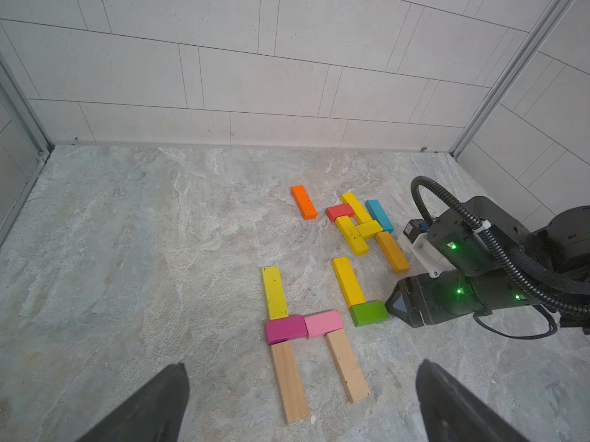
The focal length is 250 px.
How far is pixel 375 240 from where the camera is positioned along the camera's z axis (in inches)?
20.20

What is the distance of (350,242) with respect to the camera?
0.487 metres

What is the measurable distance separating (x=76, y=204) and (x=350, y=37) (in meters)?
0.619

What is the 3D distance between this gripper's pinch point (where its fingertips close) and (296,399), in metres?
0.265

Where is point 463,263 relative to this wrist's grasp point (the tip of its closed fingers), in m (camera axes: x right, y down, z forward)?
(0.187, -0.008, 0.177)

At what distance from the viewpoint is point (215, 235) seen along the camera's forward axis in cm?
44.8

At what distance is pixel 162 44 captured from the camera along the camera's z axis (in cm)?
48.8

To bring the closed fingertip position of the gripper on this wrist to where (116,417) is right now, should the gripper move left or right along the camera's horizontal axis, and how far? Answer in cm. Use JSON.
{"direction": "left", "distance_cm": 5.0}

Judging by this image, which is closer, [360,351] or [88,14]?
[360,351]

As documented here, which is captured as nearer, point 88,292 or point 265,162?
point 88,292

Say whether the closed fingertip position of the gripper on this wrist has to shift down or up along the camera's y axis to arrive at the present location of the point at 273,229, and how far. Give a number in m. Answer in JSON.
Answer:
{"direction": "up", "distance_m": 0.037}

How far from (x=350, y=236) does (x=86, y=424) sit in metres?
0.442

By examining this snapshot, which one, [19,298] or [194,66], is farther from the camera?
[194,66]

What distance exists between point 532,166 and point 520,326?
465 mm

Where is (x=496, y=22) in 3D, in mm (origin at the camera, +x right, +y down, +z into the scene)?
(490, -449, 600)

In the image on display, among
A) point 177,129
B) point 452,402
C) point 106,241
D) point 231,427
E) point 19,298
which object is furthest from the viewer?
point 177,129

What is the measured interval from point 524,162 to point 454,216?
64.2 cm

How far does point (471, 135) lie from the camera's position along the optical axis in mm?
809

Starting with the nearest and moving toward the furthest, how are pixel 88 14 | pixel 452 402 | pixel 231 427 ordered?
pixel 452 402 → pixel 231 427 → pixel 88 14

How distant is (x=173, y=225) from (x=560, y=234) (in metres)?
0.523

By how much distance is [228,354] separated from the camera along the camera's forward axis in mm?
331

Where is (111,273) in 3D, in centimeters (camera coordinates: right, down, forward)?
(-27.2, 7.4, 37.6)

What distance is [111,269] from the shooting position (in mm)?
379

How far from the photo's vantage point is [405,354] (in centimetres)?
36.6

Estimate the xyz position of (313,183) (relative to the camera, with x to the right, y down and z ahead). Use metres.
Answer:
(0.046, -0.084, 0.601)

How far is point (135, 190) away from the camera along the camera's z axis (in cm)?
48.6

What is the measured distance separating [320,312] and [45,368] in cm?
34.9
